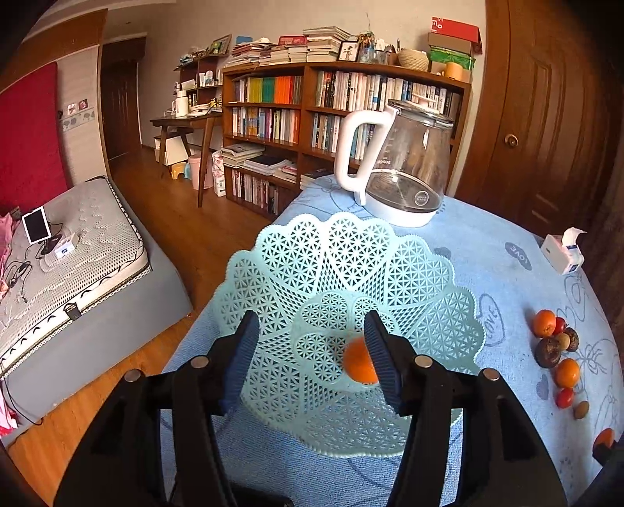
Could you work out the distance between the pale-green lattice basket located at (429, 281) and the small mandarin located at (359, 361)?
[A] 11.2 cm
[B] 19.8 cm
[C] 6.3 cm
A
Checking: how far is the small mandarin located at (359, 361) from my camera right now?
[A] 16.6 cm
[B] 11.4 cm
A
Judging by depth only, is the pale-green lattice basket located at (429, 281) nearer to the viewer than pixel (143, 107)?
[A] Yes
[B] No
A
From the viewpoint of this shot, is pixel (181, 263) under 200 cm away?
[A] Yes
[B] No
A
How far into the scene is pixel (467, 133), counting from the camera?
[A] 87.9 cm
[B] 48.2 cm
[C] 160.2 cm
A
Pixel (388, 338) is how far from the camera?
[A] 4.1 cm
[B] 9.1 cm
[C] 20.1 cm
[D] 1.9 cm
B
